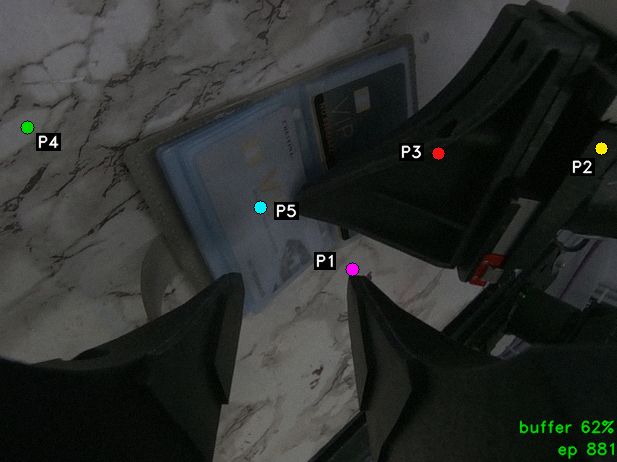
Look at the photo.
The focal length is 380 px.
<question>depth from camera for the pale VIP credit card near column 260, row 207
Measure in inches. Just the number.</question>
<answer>7.1</answer>
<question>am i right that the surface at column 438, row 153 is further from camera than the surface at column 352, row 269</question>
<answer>No</answer>
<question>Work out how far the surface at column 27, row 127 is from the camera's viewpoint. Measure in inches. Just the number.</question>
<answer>4.9</answer>
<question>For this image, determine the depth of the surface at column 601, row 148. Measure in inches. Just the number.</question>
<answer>4.6</answer>
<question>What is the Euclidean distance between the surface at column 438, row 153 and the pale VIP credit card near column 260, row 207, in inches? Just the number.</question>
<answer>3.2</answer>
